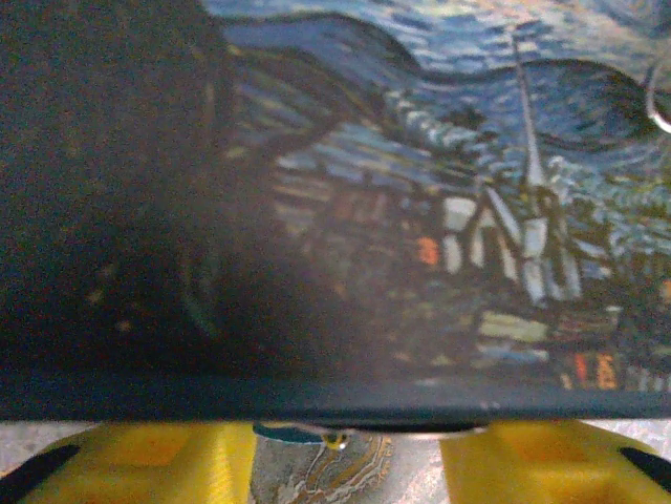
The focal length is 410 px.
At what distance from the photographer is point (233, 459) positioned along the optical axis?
0.242 ft

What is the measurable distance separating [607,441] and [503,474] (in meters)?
0.02

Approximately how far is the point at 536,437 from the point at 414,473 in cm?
5.1

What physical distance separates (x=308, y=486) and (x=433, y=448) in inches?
1.45

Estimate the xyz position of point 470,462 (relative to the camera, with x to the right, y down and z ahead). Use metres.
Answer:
(0.022, 0.035, 0.068)

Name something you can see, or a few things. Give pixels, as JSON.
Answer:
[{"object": "padlock", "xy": [288, 433]}]

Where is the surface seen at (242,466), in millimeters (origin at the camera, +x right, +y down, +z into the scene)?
(-19, 42, 80)

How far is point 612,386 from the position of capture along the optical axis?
0.136 ft

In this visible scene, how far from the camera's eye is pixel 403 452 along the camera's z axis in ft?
0.36

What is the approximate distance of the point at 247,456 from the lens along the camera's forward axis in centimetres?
8.4

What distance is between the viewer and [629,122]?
58 mm

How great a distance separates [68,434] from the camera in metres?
0.08

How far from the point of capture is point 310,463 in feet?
0.33

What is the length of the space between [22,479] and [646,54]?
11.1 cm

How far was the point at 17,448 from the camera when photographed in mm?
81
